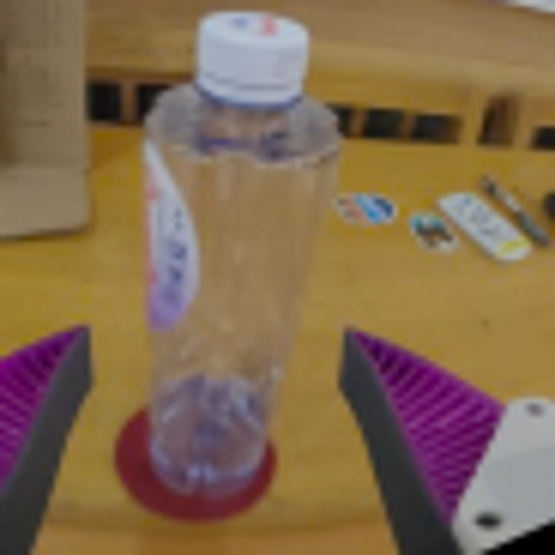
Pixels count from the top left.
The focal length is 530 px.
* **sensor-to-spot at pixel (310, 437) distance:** 31.3 cm
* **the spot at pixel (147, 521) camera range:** 25.4 cm
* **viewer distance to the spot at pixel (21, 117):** 44.0 cm
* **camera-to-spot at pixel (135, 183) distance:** 49.0 cm
